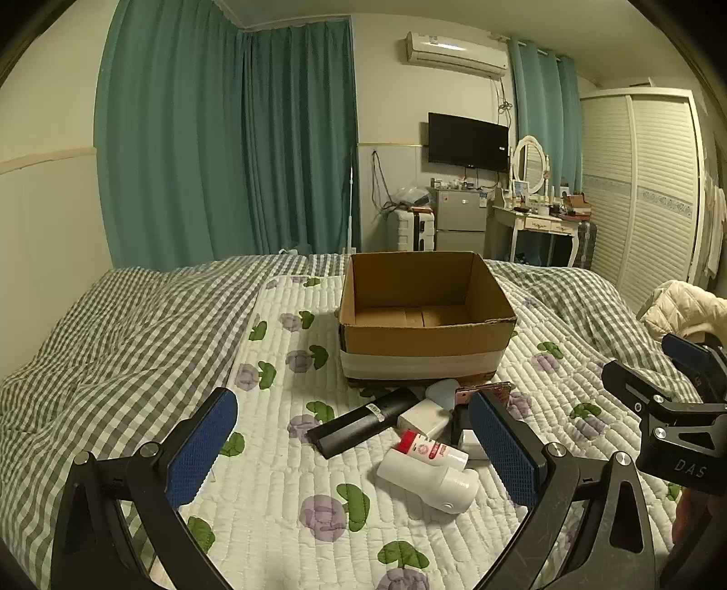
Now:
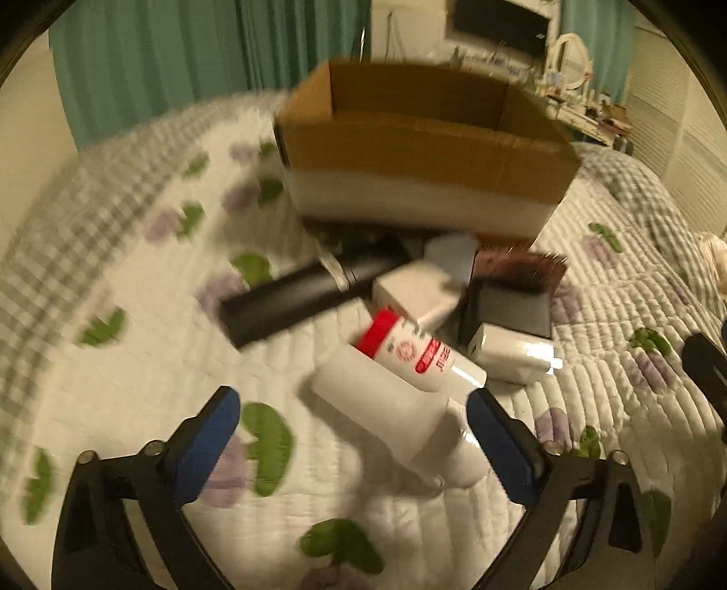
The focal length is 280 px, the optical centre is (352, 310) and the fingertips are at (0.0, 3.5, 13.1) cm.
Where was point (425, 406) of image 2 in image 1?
[437, 473]
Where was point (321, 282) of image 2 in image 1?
[369, 418]
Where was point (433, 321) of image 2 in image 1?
[435, 433]
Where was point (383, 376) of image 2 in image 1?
[413, 462]
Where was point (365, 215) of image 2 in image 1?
[387, 376]
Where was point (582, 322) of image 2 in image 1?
[532, 414]
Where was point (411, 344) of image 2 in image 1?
[425, 445]
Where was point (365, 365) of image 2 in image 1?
[402, 458]
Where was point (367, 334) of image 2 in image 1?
[400, 443]
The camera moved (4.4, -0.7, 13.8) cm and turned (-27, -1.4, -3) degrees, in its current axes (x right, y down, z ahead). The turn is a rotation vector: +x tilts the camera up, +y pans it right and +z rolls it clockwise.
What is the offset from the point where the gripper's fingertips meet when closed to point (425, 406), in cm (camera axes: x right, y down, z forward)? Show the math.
Match in image 1: (437, 473)
Lens distortion: too large to triangulate
Estimated depth: about 12.3 cm
Right of the camera: about 3.4 cm
Down from the camera: about 4.5 cm
From the fingertips = (right, down, depth) - fingertips = (3.4, 4.5, 12.3) - (0.0, 3.5, 13.1) = (3.4, 1.0, -0.8) cm
Would closing now pinch that exact spot? maybe
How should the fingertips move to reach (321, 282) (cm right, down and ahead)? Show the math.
Match in image 1: (369, 418)
Lens distortion: small
Without the rotation = (369, 418) rotated by (27, 1.4, 3) degrees = (373, 282)
Parallax in x = 373 - 321 = 52 px
Pixels from centre = 373 - 352 = 21 px
Depth = (focal length * move right - pixels from centre * move ahead) / parallax = (280 * 4.4 - 21 * 13.8) / 52 = (1232 - 289.8) / 52 = 942.2 / 52 = 18.1 cm
Right of the camera = (x - centre x) * depth / focal length = (321 - 352) * 18.1 / 280 = -2.0 cm
Down from the camera = (y - centre y) * depth / focal length = (282 - 310) * 18.1 / 280 = -1.8 cm
From the fingertips = (right, down, depth) - fingertips = (-2.0, -1.8, 18.1) - (0.0, 3.5, 13.1) = (-2.0, -5.3, 5.0) cm
Would closing now pinch that exact spot? no
